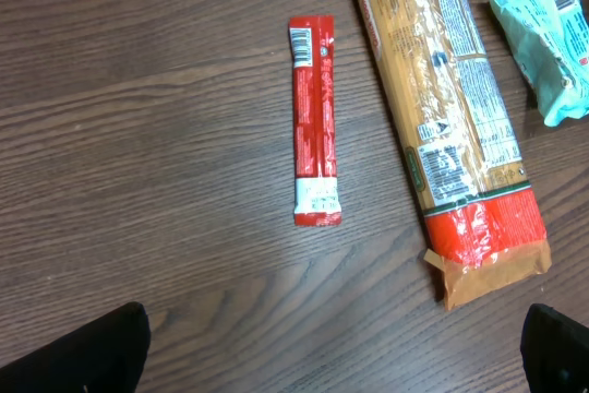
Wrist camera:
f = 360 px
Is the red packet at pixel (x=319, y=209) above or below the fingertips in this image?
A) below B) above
B
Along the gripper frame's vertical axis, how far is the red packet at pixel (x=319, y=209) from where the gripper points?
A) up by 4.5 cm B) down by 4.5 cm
B
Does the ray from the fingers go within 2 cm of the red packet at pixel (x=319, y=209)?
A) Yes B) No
B
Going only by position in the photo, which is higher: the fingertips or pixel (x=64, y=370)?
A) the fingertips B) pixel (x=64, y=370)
A
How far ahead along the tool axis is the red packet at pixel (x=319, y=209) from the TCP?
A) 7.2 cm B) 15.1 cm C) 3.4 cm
B
